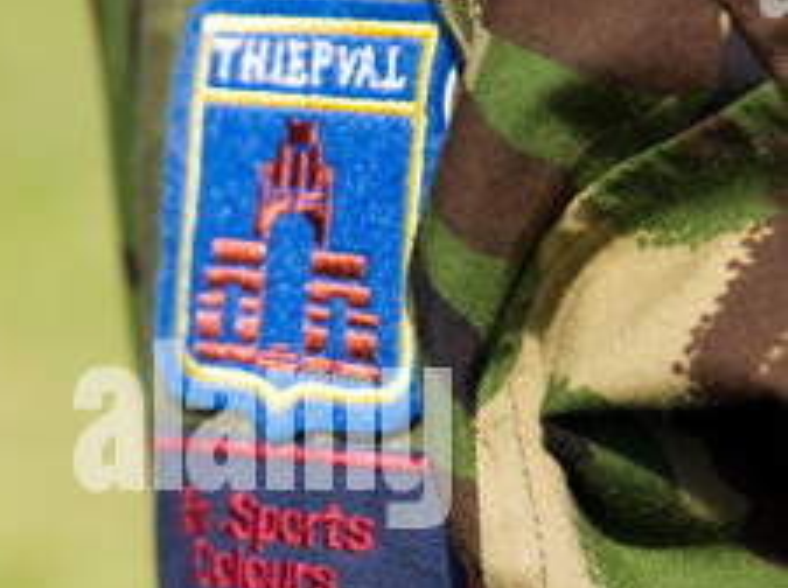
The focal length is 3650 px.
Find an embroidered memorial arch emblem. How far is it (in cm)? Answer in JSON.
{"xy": [299, 208], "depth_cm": 47.9}
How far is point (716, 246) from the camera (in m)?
0.438
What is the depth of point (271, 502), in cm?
48.1
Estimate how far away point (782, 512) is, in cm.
45.1
